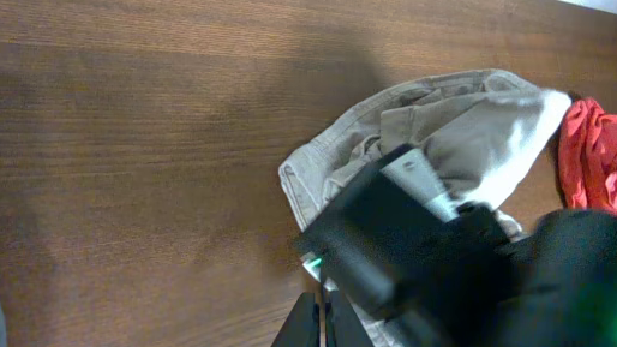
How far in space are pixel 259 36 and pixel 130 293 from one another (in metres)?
0.258

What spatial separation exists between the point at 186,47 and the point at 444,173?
249 millimetres

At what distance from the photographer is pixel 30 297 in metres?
0.272

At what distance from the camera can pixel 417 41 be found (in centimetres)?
48.5

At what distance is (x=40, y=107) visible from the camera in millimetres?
297

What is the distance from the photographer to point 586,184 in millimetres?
540

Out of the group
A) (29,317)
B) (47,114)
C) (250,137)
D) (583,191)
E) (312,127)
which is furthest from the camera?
(583,191)

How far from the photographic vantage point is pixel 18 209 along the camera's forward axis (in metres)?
0.279

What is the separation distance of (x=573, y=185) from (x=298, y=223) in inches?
17.00

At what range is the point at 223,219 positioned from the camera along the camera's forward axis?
0.339 metres

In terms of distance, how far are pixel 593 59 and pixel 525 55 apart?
20.5 cm

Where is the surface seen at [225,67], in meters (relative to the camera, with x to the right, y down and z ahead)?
(-0.077, -0.098, 0.367)

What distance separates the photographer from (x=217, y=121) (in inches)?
13.92

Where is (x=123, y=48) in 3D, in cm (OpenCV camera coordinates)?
(-15.5, -10.4, 33.1)

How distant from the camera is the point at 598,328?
0.108m

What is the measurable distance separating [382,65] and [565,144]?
1.077 ft

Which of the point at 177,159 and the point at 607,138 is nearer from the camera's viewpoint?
the point at 177,159

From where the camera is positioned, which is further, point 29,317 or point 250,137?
point 250,137

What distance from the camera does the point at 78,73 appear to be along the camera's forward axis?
0.313 metres

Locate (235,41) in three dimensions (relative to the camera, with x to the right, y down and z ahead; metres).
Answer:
(-0.069, -0.127, 0.377)

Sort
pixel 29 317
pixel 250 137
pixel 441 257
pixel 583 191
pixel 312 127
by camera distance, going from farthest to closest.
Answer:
pixel 583 191
pixel 312 127
pixel 250 137
pixel 29 317
pixel 441 257

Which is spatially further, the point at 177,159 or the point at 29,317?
the point at 177,159

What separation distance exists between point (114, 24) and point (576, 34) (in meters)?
0.732
